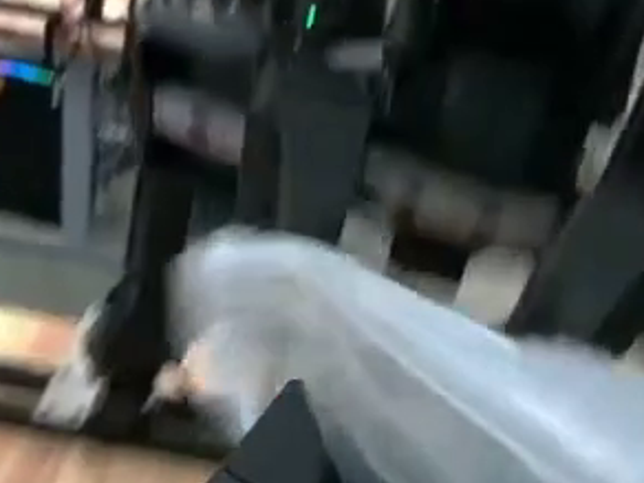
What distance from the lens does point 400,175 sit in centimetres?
17.6

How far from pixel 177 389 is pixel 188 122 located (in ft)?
1.883

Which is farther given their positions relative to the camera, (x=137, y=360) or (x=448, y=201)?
(x=137, y=360)

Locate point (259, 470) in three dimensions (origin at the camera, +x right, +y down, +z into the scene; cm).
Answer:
(-0.6, 2.3, 7.1)

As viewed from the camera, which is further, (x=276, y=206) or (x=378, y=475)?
(x=276, y=206)

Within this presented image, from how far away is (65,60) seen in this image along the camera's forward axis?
1977mm

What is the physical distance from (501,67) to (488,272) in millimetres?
49

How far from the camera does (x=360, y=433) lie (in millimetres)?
80

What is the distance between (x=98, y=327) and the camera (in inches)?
26.49

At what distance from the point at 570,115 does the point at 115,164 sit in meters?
2.275

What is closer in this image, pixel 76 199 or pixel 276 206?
pixel 276 206

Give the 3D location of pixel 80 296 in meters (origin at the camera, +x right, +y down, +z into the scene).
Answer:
(-0.742, 0.168, 2.121)

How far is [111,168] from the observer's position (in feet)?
7.565

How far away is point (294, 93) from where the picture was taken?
17.2cm

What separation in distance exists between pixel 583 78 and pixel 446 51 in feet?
0.098

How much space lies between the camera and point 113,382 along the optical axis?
0.682 m

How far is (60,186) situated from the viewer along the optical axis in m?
2.260
